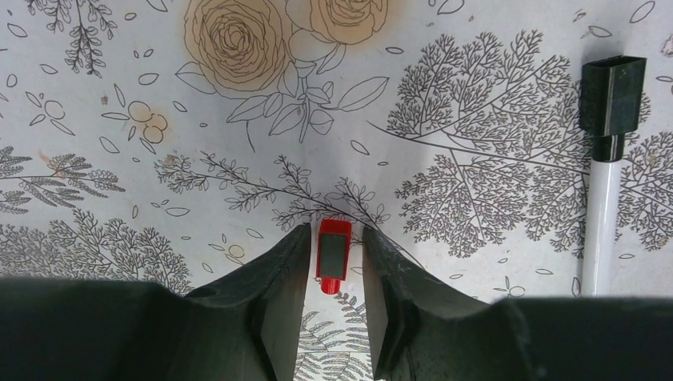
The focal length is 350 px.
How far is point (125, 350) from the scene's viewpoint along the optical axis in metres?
0.032

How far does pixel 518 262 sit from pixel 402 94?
0.090 meters

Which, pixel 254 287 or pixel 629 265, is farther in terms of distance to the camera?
pixel 629 265

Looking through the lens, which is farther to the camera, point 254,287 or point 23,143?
point 23,143

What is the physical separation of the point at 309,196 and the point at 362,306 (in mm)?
64

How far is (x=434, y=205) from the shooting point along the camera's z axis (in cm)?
14.2

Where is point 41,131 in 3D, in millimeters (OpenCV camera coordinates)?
(-125, -25, 144)

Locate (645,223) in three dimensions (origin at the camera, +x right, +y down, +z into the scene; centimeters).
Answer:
(12.5, 1.3, 13.7)

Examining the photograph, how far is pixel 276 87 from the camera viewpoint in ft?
0.421

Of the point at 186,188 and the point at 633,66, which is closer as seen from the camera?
the point at 633,66

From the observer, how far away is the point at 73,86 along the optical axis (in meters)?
0.135

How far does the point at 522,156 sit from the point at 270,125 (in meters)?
0.098

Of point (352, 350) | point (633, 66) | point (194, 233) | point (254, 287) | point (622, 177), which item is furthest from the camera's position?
point (352, 350)

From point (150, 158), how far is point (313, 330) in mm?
113

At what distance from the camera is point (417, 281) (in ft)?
0.283

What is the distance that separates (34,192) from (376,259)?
163mm

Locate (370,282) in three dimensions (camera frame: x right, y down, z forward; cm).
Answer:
(1.1, 3.0, 11.2)

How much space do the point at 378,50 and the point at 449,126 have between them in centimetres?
3.8

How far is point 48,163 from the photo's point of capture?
15.1 cm

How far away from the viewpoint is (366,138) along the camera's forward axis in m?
0.133

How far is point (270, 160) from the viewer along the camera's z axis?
140 millimetres

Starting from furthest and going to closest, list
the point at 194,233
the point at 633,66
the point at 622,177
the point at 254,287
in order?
the point at 194,233
the point at 622,177
the point at 633,66
the point at 254,287

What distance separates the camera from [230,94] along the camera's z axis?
0.429 ft
